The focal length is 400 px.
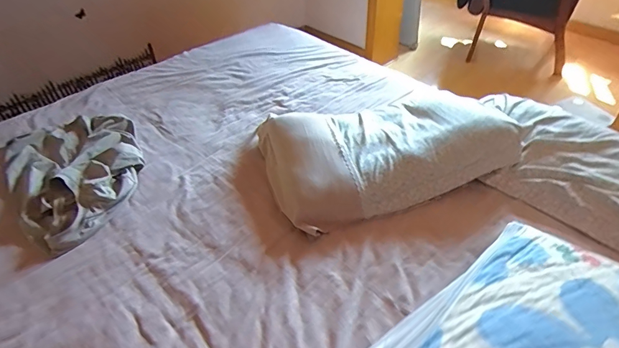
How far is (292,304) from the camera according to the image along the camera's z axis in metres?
0.895

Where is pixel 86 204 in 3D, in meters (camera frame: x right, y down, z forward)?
(-0.571, 0.078, 1.066)

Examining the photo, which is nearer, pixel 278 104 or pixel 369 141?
pixel 369 141

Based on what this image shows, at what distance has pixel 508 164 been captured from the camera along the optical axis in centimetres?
110.4

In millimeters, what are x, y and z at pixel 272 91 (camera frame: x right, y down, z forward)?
(-136, -305, 1504)

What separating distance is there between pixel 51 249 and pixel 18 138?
0.526 metres

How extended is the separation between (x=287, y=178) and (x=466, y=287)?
0.539 metres

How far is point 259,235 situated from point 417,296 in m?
0.412

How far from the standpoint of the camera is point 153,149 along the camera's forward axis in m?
1.289

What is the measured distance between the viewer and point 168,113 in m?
1.457

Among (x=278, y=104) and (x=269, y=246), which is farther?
(x=278, y=104)

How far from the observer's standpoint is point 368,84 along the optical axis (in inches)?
60.67

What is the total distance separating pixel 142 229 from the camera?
3.469ft

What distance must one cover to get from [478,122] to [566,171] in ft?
0.887

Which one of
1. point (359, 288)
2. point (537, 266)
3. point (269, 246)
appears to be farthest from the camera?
point (269, 246)

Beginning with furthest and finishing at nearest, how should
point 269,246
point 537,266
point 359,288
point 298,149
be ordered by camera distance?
point 298,149, point 269,246, point 359,288, point 537,266

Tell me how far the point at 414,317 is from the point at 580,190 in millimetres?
653

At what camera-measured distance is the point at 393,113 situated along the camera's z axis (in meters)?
1.279

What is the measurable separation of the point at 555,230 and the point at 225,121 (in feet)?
3.518

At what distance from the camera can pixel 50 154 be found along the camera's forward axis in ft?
4.218

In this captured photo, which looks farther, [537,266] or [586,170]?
[586,170]

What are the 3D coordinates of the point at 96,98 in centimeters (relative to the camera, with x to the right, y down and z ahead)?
(-77.2, -27.4, 150.5)

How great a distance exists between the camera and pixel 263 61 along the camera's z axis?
1671mm
